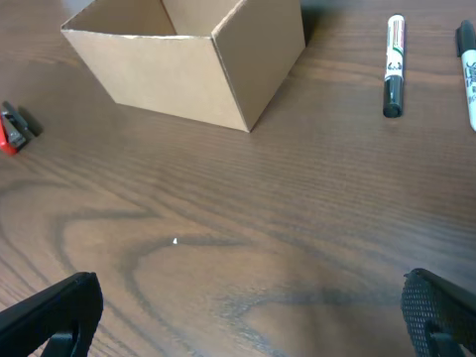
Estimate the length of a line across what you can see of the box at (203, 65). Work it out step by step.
Physical span: about 21.2 cm
Edge pixels: (88, 65), (292, 65)
Span in pixels = 292 - 88 = 204 px
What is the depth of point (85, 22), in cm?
32.4
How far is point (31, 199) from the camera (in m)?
0.326
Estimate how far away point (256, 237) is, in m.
0.233
